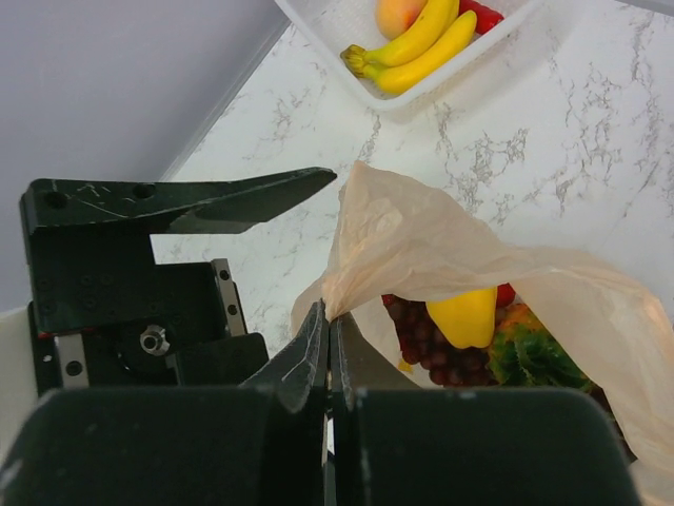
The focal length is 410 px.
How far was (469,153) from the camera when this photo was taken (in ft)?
1.820

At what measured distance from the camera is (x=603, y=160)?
1.653ft

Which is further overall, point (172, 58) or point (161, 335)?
point (172, 58)

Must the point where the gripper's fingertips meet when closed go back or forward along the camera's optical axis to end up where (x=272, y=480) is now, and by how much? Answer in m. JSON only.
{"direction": "back", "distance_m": 0.107}

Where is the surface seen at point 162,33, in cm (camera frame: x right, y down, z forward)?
(-25.9, -33.1, 61.2)

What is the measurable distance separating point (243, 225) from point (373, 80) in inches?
17.63

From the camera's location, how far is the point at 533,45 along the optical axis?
569 mm

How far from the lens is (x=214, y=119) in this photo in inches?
27.53

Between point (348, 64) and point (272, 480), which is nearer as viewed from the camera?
point (272, 480)

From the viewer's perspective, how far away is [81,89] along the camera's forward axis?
0.567 meters

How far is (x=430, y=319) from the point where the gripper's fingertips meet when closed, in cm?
32.3

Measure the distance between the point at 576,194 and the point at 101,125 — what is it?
67.2 centimetres

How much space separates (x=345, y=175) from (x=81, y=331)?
1.543 feet

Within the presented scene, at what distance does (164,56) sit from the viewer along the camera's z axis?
634mm

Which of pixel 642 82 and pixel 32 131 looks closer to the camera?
pixel 642 82

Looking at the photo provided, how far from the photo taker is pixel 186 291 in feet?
0.684

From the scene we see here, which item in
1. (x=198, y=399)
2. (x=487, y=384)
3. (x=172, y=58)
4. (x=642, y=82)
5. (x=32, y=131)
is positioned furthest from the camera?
(x=172, y=58)

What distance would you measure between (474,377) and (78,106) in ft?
2.058

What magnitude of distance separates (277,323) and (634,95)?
1.794 ft

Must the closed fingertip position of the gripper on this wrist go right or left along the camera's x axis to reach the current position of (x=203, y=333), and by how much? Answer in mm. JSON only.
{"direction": "left", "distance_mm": 65}

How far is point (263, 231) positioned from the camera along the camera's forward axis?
2.008ft

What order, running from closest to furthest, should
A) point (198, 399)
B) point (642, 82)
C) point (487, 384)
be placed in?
point (198, 399) → point (487, 384) → point (642, 82)

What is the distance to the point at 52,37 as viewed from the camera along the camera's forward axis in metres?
0.509

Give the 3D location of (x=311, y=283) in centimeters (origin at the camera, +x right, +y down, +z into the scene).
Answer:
(-3.3, 4.0, 57.0)

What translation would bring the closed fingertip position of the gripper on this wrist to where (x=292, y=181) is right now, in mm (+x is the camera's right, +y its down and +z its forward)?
(-17, -53, 35)

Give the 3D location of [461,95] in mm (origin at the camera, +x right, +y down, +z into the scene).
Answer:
(179, -224, 579)

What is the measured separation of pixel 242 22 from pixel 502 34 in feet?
1.477
